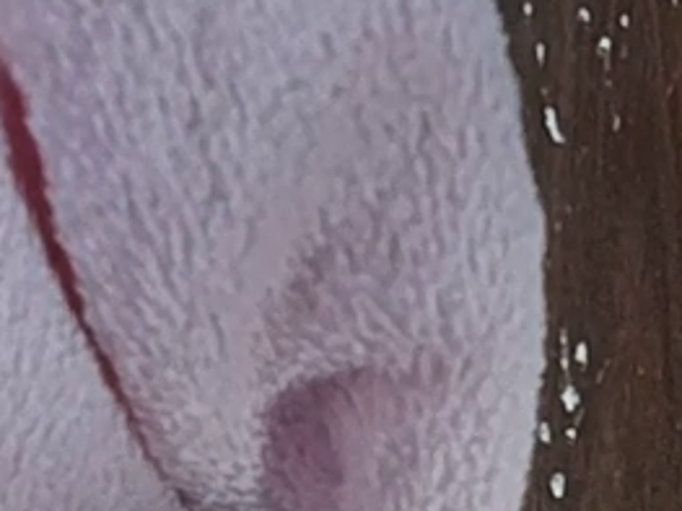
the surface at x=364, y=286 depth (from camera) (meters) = 0.078
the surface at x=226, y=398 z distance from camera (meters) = 0.083
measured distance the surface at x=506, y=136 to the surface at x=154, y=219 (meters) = 0.033
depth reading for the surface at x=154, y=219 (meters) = 0.077
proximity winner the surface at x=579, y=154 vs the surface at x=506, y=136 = surface at x=506, y=136
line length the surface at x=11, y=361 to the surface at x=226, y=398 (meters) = 0.021
